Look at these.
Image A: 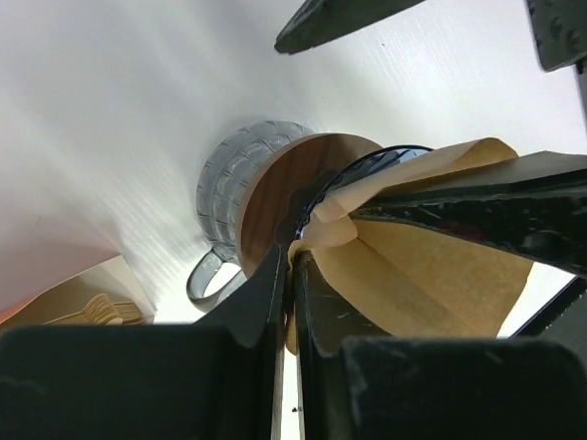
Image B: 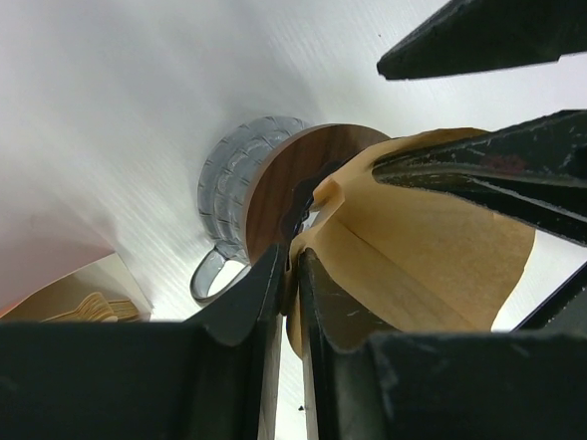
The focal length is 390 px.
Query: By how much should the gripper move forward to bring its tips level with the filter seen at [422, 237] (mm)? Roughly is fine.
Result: 19 mm
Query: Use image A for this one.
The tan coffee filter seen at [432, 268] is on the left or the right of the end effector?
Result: right
